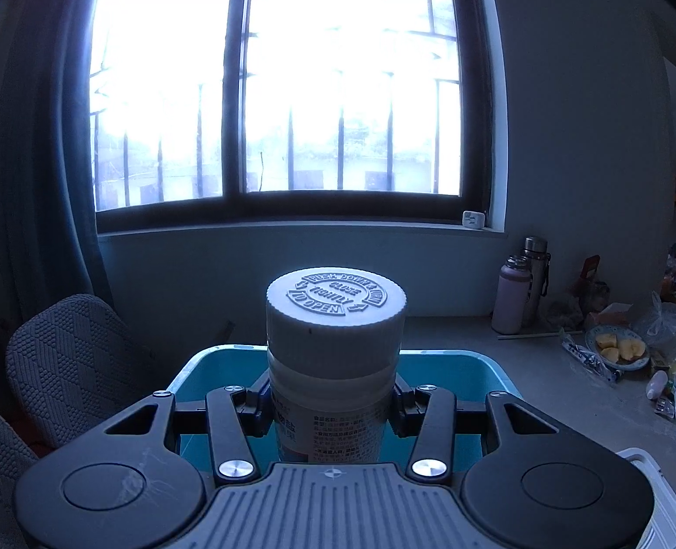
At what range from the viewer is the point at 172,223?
89.3 cm

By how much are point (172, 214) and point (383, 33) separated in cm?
83.9

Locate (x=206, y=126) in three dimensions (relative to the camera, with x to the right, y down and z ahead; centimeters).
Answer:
(-38.9, -44.7, 85.7)

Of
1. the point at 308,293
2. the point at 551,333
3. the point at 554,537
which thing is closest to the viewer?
the point at 554,537

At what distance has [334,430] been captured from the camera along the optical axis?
0.10 meters

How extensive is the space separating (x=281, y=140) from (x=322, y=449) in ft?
3.02

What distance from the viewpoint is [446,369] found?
33.4cm

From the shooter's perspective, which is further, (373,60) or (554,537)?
(373,60)

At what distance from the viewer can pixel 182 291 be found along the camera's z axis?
0.83m

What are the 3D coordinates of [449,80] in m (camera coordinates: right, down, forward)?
(0.336, -0.598, 0.836)

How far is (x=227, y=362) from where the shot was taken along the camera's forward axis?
1.112 feet

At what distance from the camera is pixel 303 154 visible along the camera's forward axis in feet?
2.97

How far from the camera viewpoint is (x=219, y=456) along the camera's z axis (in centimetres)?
6.3

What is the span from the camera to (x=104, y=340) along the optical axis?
0.64 m

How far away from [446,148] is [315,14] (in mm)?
586

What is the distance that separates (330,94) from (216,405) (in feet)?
3.12

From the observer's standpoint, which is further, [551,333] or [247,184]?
[247,184]

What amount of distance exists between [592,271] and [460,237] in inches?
17.45

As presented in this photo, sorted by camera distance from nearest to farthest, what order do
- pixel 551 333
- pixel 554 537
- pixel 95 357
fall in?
pixel 554 537
pixel 95 357
pixel 551 333

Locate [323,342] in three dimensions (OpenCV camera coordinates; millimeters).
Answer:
(-4, 18, 87)

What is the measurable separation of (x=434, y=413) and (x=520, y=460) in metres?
0.03

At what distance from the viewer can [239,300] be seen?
0.84 m
